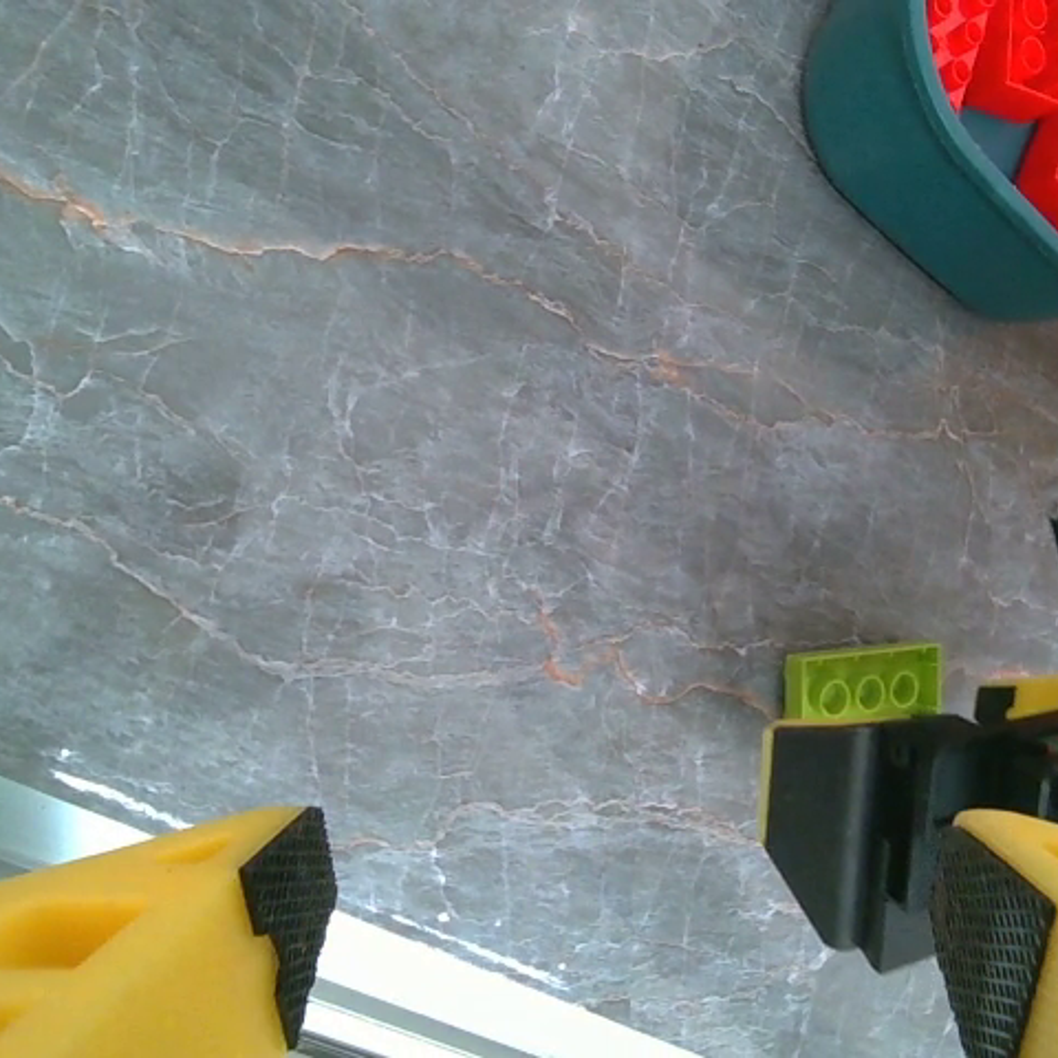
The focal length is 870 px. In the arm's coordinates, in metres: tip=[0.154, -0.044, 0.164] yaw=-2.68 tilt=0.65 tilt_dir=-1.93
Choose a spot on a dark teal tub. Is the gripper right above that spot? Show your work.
Dark teal tub: at (924, 170)
Spot straight below the gripper: (353, 647)
Offset right in the picture ≈ 0.163 m
Offset up in the picture ≈ 0.139 m
Picture right, in the arm's axes = (cos(yaw), sin(yaw)) = (cos(-2.68), sin(-2.68)) = (-0.895, -0.445)
Picture up, in the arm's axes = (-sin(yaw), cos(yaw)) = (0.445, -0.895)
Move = offset right * picture right + offset up * picture up = 0.163 * (-0.895, -0.445) + 0.139 * (0.445, -0.895) = (-0.084, -0.197) m
Target = tip + move = (0.154, -0.044) + (-0.084, -0.197) = (0.070, -0.241) m
Distance to move = sqrt((-0.084)^2 + (-0.197)^2) = 0.214 m
Lined up (within 0.02 m)? 0.214 >= 0.02, so no
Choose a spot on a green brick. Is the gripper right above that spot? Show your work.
Green brick: at (860, 682)
Spot straight below the gripper: (353, 647)
Offset right in the picture ≈ 0.169 m
Offset up in the picture ≈ -0.025 m
Picture right, in the arm's axes = (cos(yaw), sin(yaw)) = (cos(-2.68), sin(-2.68)) = (-0.895, -0.445)
Picture up, in the arm's axes = (-sin(yaw), cos(yaw)) = (0.445, -0.895)
Move = offset right * picture right + offset up * picture up = 0.169 * (-0.895, -0.445) + (-0.025) * (0.445, -0.895) = (-0.162, -0.053) m
Target = tip + move = (0.154, -0.044) + (-0.162, -0.053) = (-0.008, -0.097) m
Distance to move = sqrt((-0.162)^2 + (-0.053)^2) = 0.170 m
Lined up (within 0.02 m)? 0.170 >= 0.02, so no
